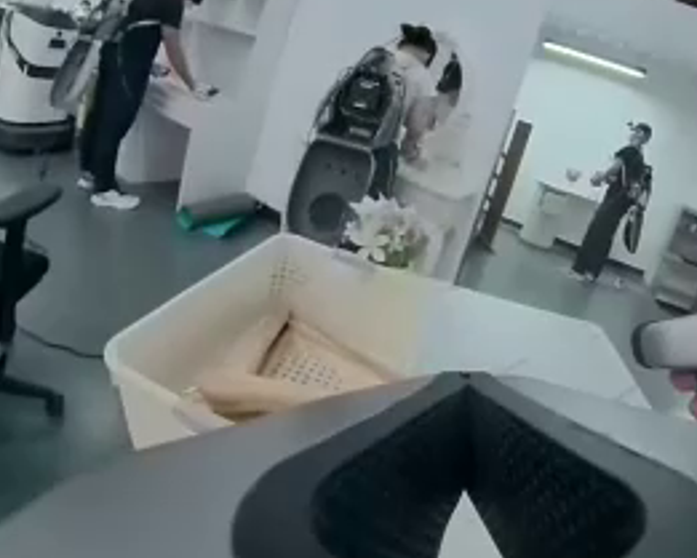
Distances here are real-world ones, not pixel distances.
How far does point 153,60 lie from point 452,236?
2.14 meters

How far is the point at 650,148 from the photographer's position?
3.36 meters

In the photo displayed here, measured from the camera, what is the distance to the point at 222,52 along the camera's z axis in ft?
8.77

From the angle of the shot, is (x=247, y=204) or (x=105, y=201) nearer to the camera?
(x=105, y=201)

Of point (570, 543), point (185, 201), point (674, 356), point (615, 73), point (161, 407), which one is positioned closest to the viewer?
point (570, 543)

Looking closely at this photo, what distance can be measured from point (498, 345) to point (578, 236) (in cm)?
392.8

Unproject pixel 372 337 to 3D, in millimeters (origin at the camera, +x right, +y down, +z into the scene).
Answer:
(37, 94, 661)

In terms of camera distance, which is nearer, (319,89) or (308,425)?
(308,425)

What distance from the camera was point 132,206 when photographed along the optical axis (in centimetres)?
257.9

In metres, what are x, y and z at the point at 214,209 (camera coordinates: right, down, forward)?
(-0.889, -0.431, 2.703)

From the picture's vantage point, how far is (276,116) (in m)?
2.77

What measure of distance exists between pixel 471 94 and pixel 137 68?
2.04m

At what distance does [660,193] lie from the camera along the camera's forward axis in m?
3.45

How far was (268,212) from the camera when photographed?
10.141 ft

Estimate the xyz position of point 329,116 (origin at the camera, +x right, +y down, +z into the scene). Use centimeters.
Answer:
(-9.6, -65.2, 157.8)

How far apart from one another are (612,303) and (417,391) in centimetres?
389.2

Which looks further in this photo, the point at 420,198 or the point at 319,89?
the point at 319,89

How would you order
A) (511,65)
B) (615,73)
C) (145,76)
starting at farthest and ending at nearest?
(615,73) > (145,76) > (511,65)

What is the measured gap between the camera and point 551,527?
7.8cm

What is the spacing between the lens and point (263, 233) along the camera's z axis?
9.172 feet

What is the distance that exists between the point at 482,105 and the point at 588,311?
1978mm

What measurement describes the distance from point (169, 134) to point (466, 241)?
225.8 centimetres

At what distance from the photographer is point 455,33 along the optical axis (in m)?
2.01
